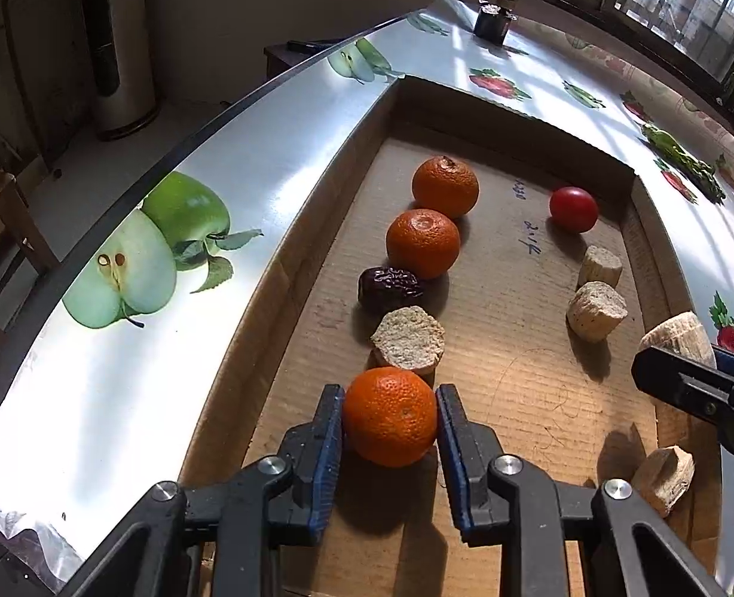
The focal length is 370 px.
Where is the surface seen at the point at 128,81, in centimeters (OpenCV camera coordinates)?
(-110.5, -97.6, 118.9)

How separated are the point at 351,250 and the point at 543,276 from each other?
0.105 metres

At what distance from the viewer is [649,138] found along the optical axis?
377 mm

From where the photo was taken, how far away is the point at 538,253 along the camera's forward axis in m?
0.193

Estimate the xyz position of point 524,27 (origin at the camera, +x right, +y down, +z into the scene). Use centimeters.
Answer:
(28.6, -51.2, 50.4)

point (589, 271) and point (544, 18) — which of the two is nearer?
point (589, 271)

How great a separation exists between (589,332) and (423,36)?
446 mm

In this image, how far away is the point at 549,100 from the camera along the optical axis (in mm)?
360

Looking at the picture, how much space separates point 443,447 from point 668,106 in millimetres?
780

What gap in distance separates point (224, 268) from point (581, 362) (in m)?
0.176

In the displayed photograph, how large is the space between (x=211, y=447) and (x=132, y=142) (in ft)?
5.904

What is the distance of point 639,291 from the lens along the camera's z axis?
0.641 ft

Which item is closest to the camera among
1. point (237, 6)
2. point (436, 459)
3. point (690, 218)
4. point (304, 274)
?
point (436, 459)

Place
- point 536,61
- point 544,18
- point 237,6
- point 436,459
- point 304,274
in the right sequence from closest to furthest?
point 436,459 < point 304,274 < point 536,61 < point 544,18 < point 237,6

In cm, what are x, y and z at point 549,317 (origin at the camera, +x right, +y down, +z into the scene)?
(9.2, 1.0, 16.9)

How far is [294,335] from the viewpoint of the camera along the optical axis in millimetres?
148

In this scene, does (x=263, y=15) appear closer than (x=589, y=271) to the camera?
No

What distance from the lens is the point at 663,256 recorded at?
0.592 feet

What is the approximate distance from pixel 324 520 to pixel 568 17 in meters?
1.396

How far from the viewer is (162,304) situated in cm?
14.0

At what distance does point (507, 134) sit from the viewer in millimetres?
237

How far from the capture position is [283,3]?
106.4 cm
